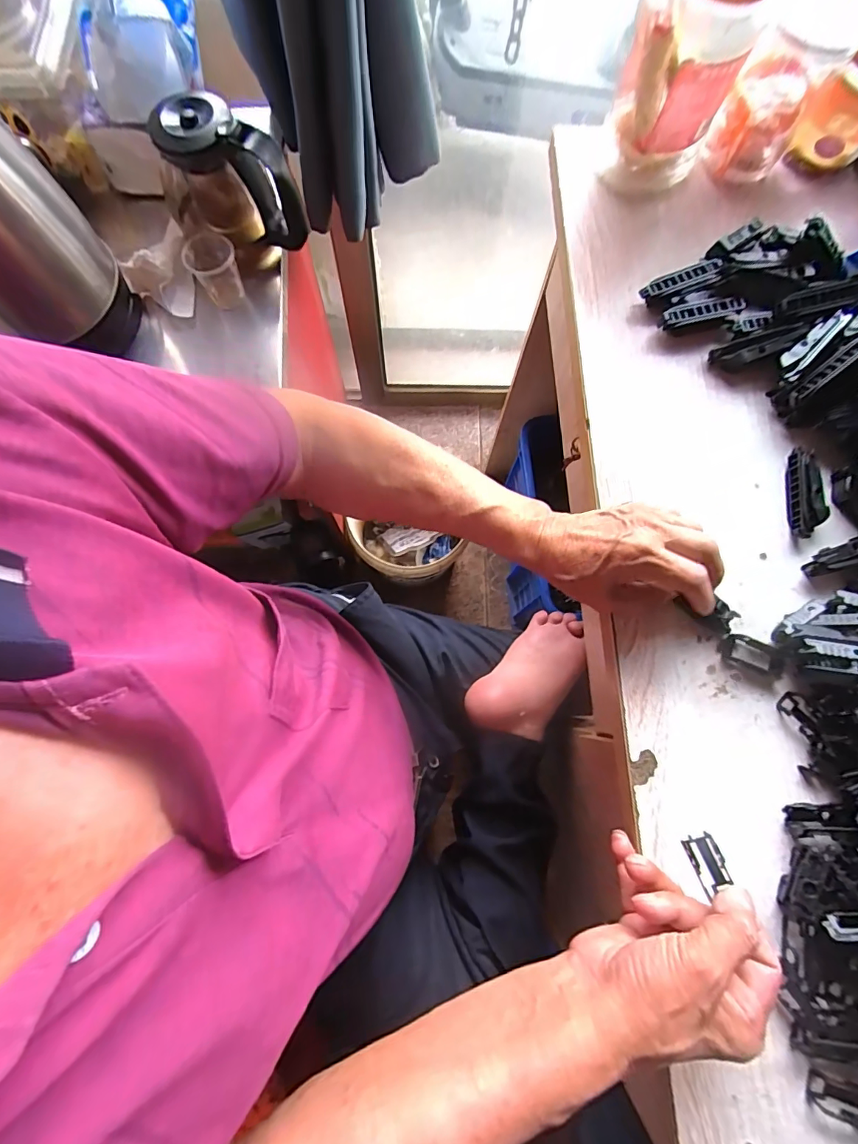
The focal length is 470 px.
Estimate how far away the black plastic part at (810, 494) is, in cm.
40.6
